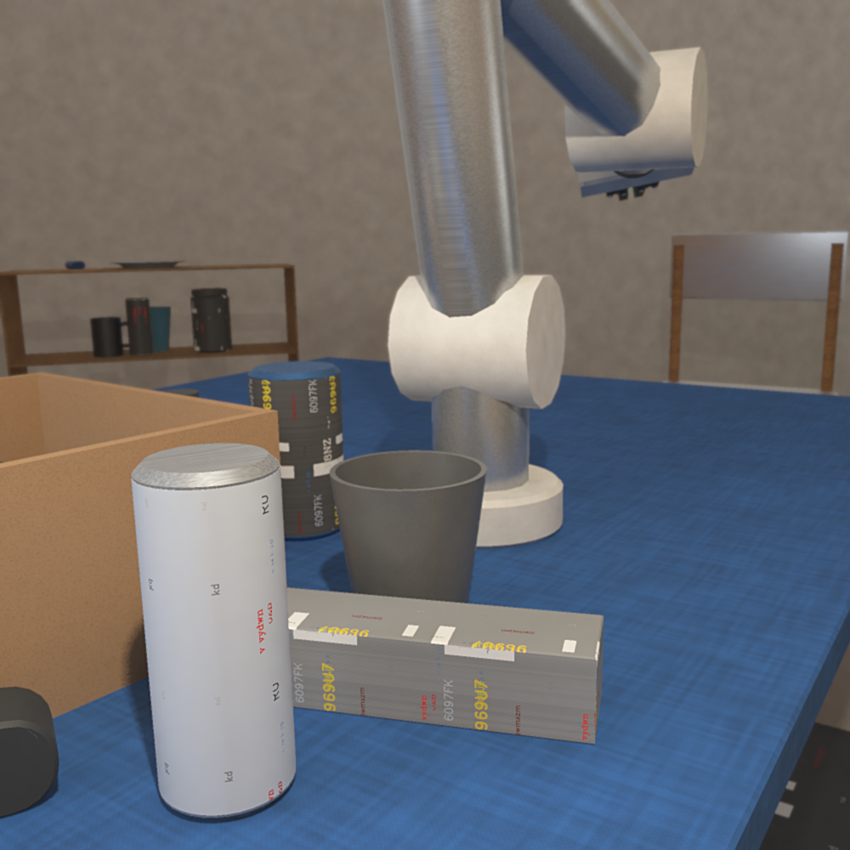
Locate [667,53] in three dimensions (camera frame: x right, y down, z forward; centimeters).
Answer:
(19.4, -29.7, 71.1)

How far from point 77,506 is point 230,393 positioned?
86.5 centimetres

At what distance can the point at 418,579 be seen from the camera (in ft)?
1.478

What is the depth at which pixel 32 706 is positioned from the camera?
346 millimetres

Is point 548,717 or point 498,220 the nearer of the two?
point 548,717

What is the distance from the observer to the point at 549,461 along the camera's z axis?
849 mm

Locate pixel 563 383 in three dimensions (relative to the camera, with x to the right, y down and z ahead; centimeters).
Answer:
(20.1, -6.0, 129.0)

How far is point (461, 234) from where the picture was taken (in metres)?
0.570

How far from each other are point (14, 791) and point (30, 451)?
1.167ft

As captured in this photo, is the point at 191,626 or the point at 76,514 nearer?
the point at 191,626

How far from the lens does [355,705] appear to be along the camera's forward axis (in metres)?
0.401

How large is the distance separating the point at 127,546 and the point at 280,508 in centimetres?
13.3

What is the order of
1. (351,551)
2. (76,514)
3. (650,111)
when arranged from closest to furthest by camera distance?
(76,514)
(351,551)
(650,111)

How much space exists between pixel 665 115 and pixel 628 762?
51.8 centimetres

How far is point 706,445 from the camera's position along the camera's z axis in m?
0.899

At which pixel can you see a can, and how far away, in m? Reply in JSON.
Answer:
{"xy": [304, 440], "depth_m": 0.618}

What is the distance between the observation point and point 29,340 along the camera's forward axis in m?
3.230

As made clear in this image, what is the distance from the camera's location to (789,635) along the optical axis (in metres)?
0.474
